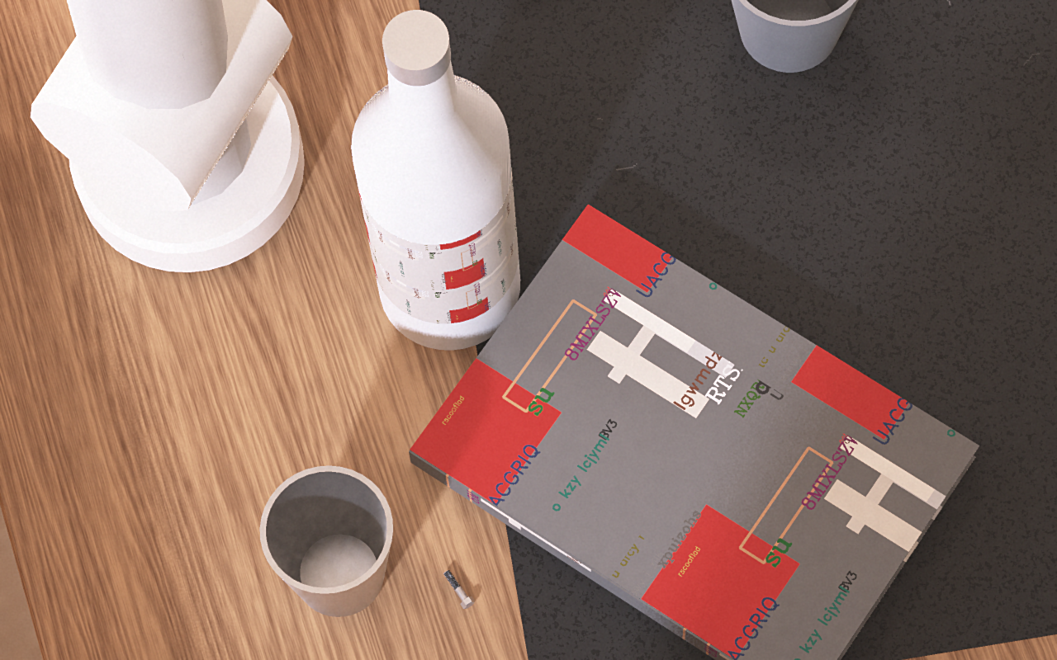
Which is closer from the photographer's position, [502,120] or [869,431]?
[502,120]

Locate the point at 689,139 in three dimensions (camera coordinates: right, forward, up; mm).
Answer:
(88, 1750, 104)

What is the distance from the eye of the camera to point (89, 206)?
1.710m

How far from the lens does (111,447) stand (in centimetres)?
169.7

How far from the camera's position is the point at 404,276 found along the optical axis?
1.622 m

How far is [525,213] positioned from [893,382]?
0.715ft

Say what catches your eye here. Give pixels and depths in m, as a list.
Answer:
- book (692,452): 1.666 m
- cup (329,538): 1.672 m

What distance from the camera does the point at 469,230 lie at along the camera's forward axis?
5.135ft

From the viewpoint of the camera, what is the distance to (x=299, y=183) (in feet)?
5.694

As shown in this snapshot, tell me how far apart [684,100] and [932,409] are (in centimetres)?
22.0

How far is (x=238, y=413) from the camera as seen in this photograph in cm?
170.2

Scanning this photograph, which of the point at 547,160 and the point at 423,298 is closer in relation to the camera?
the point at 423,298

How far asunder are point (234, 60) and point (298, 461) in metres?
0.221

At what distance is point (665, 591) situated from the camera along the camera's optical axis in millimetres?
1641

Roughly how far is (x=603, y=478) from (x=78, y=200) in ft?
1.082

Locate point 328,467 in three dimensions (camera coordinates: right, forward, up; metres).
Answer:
(-0.100, 1.606, -0.069)

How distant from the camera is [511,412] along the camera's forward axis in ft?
5.501
